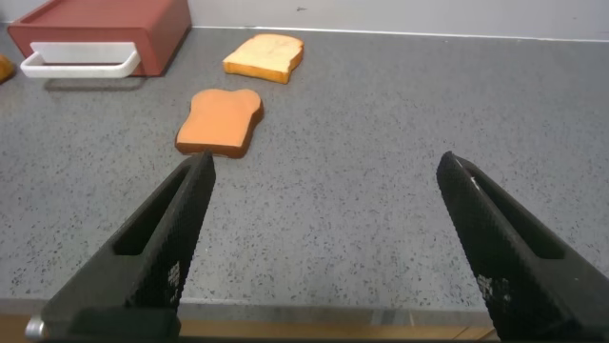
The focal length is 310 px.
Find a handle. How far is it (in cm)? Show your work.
Pixel: (79, 52)
Edges: (26, 60), (140, 60)
Apparent size = 140 - 26 = 114 px
Physical size ~ 15.5 cm
Distance = focal length * physical size / apparent size = 310 * 15.5 / 114 = 42.1 cm
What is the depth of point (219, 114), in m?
0.389
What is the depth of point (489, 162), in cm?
37.0
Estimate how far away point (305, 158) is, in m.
0.368
